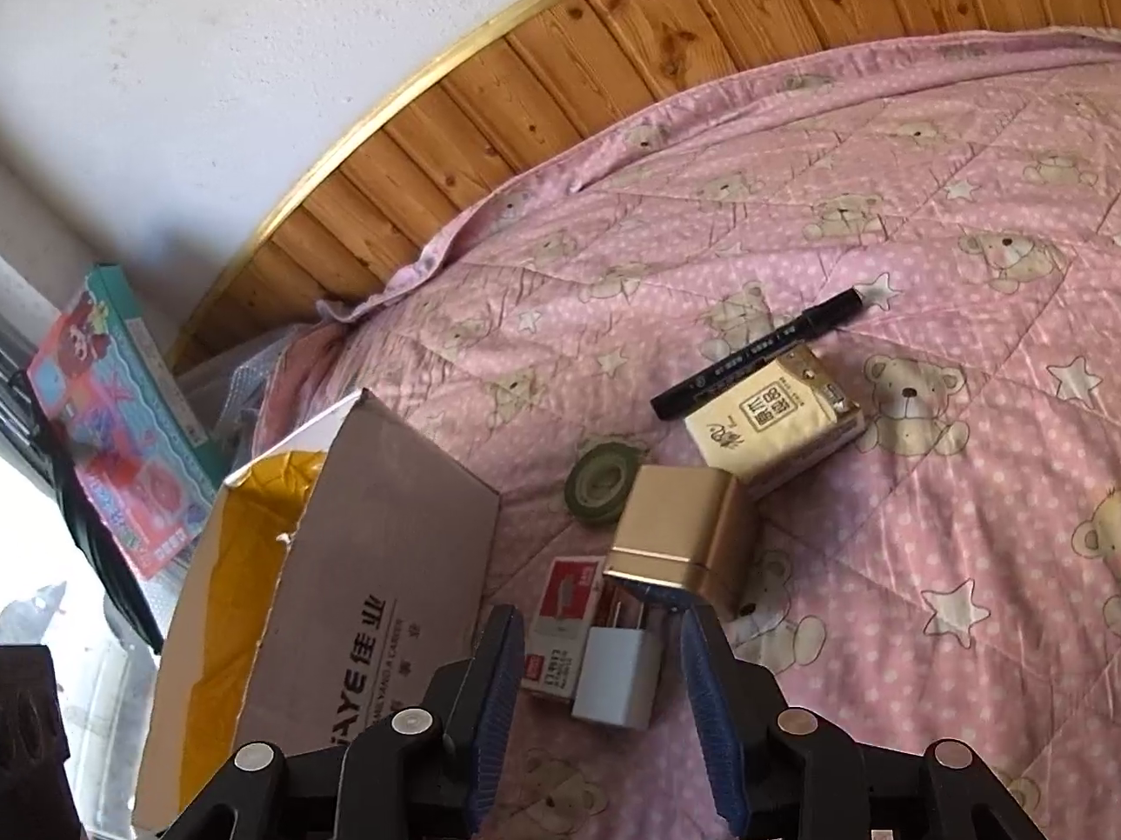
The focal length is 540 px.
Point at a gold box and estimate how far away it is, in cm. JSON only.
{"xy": [686, 534], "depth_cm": 20.3}
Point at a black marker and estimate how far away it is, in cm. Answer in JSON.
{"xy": [787, 334], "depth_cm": 27.0}
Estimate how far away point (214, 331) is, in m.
0.79
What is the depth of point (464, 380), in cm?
45.3
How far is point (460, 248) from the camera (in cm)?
59.3
